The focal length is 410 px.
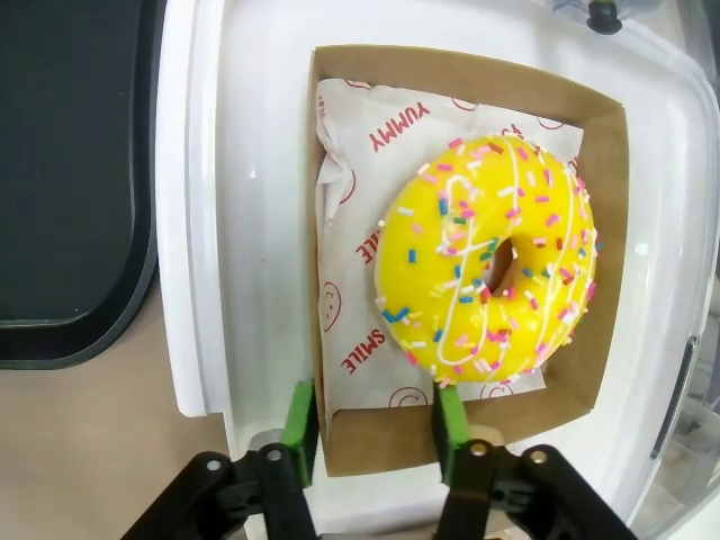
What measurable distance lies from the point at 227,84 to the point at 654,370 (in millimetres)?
302

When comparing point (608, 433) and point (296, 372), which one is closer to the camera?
point (296, 372)

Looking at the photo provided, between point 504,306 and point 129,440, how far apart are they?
16.7 centimetres

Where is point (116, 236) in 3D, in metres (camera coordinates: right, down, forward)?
(-0.091, -0.016, 0.132)

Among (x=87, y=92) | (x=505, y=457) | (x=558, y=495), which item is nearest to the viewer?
(x=558, y=495)

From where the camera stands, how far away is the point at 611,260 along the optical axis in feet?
0.496

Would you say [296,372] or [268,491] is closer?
[268,491]

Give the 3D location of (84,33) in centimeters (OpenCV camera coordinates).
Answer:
(-10.8, -9.6, 11.0)

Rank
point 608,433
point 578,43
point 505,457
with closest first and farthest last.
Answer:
1. point 505,457
2. point 578,43
3. point 608,433

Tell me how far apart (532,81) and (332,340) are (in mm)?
126

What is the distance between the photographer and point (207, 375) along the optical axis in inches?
5.08

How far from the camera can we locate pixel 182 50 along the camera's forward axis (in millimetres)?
104

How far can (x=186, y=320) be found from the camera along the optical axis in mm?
122

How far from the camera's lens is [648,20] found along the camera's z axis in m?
0.169

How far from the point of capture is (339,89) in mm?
135

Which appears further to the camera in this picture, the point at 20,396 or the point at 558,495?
the point at 20,396

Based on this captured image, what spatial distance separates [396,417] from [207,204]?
112 millimetres

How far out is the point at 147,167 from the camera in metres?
0.129

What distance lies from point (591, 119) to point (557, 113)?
1.7 centimetres

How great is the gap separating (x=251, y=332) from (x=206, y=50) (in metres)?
0.101

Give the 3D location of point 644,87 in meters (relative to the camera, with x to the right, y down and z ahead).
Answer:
(0.165, -0.112, 0.176)

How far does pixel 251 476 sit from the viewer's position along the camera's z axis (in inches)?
3.60

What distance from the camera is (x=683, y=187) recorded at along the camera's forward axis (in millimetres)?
199
